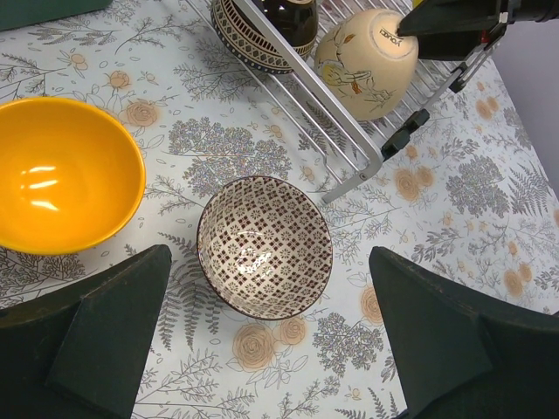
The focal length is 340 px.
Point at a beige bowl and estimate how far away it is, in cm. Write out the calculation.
Position in the image: (365, 63)
Endpoints: (341, 23), (402, 97)
Span in the image = √((402 − 341)² + (97 − 23)²) = 96 px
Actual span ≈ 9.4 cm
Distance from the camera = focal length × actual span / span in the image = 340 × 9.4 / 96 = 33.3 cm
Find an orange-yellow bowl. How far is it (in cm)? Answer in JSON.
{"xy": [72, 169], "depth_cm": 25.9}
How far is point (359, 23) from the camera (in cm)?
32.6
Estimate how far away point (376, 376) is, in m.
0.345
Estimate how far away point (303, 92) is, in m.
0.420
